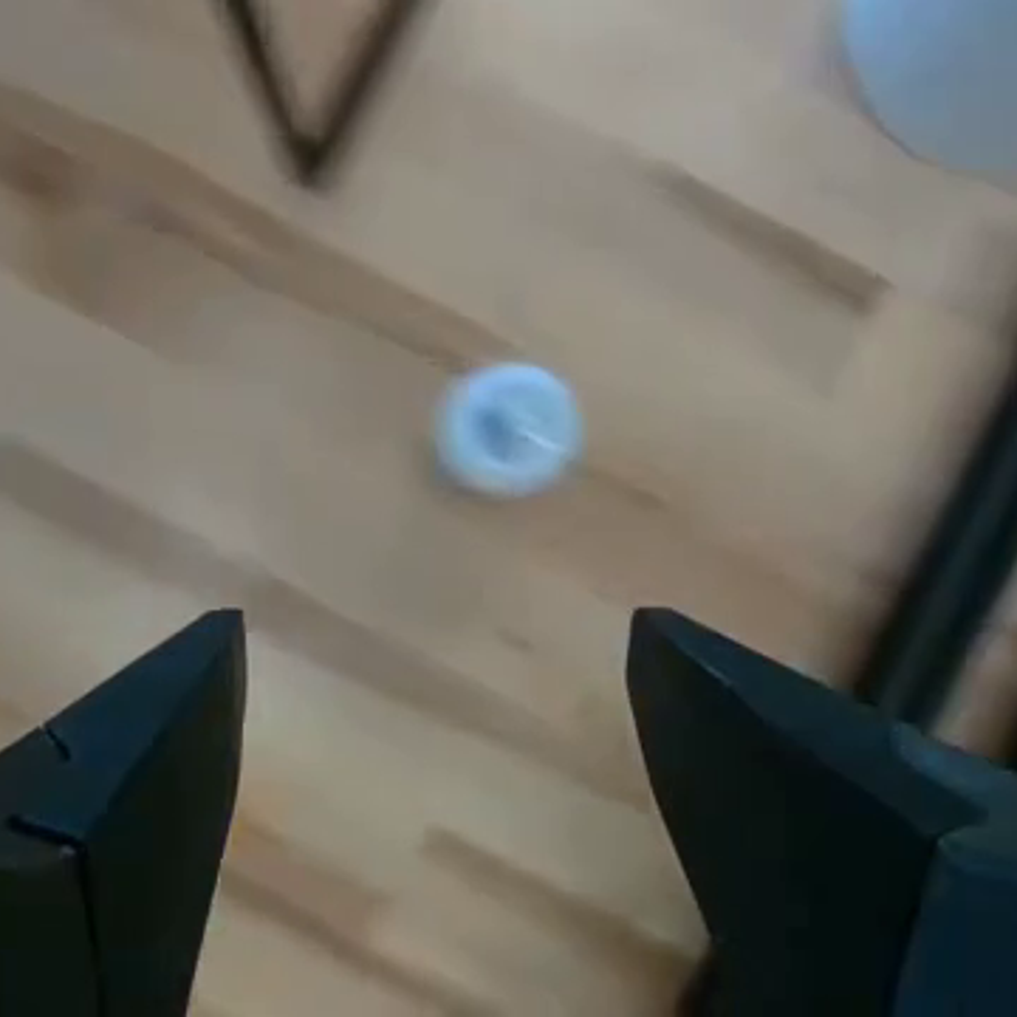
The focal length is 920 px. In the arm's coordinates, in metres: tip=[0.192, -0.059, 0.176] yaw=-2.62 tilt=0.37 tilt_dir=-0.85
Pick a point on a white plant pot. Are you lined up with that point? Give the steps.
White plant pot: at (1015, 72)
Going straight down, the gripper lands at: (455, 567)
Error right in the image ~ 0.148 m
Error up in the image ~ 0.135 m
Image right, in the arm's axes = (cos(yaw), sin(yaw)) = (cos(-2.62), sin(-2.62)) = (-0.867, -0.498)
Image up, in the arm's axes = (-sin(yaw), cos(yaw)) = (0.498, -0.867)
Move = error right * image right + error up * image up = 0.148 * (-0.867, -0.498) + 0.135 * (0.498, -0.867) = (-0.061, -0.191) m
Goal = tip + move = (0.192, -0.059) + (-0.061, -0.191) = (0.131, -0.250) m
Distance to move = sqrt((-0.061)**2 + (-0.191)**2) = 0.201 m
Lined up (within 0.02 m)? 0.201 >= 0.02, so no
